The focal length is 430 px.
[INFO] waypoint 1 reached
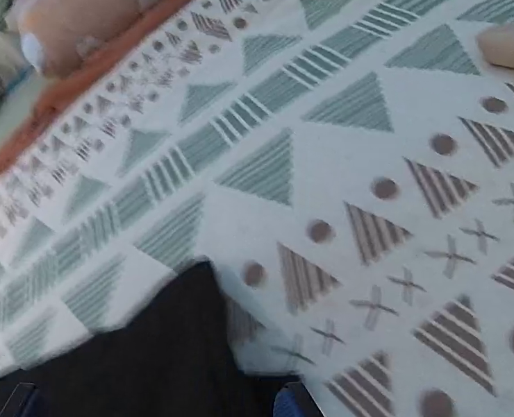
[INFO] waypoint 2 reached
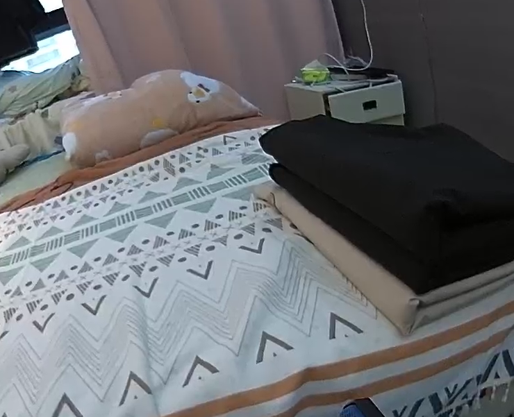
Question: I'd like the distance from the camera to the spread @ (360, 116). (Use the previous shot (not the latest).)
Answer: 28.2 cm

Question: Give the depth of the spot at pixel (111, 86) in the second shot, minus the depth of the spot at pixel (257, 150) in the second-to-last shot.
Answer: 151.4 cm

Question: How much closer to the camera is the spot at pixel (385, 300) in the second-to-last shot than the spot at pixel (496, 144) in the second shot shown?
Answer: 125.7 cm

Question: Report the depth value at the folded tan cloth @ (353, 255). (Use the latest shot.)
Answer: 51.1 cm

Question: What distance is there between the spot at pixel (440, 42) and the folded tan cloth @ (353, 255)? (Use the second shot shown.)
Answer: 142.0 cm

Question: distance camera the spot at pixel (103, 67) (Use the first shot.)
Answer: 64.3 cm

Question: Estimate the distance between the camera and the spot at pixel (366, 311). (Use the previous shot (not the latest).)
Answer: 19.0 cm

